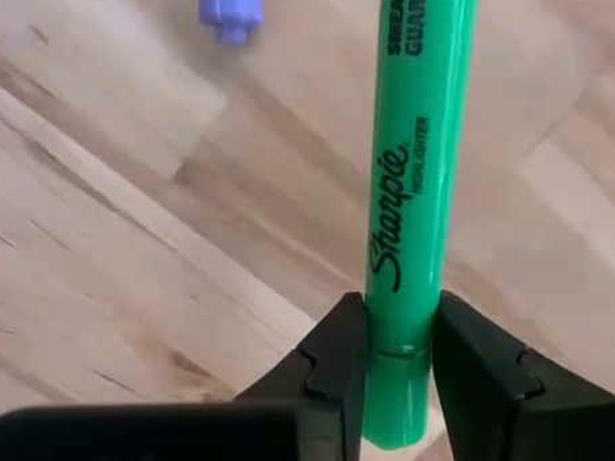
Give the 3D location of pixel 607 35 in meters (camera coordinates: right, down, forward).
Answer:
(0.097, -0.063, 0.131)

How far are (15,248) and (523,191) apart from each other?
18.2 cm

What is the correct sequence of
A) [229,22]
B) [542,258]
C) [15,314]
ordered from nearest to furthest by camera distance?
[229,22] → [542,258] → [15,314]

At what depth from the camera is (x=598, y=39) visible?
131 mm

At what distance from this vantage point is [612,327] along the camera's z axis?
156 millimetres

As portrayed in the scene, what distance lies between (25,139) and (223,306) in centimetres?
8.6

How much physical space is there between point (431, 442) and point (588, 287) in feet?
0.293

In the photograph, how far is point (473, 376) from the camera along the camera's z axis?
6.9cm

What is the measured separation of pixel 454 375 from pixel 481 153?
0.297 feet

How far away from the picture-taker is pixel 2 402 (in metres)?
0.187

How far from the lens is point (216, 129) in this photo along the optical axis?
0.150 m

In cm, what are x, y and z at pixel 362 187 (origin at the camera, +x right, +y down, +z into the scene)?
(2.0, -1.5, 15.1)

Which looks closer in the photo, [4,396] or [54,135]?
[54,135]

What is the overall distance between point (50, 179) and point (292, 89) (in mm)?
89

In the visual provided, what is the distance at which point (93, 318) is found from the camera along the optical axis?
17.3 centimetres

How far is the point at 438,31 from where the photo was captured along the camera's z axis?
7.6 centimetres

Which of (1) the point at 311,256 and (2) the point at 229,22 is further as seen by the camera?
(1) the point at 311,256

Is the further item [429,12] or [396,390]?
[396,390]

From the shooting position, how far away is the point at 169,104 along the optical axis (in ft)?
0.491

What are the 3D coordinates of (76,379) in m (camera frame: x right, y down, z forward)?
(-0.089, 0.058, 0.181)

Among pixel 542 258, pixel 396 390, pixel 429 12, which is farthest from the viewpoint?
pixel 542 258

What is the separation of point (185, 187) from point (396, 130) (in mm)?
94

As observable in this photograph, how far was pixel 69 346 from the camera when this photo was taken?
0.177 m
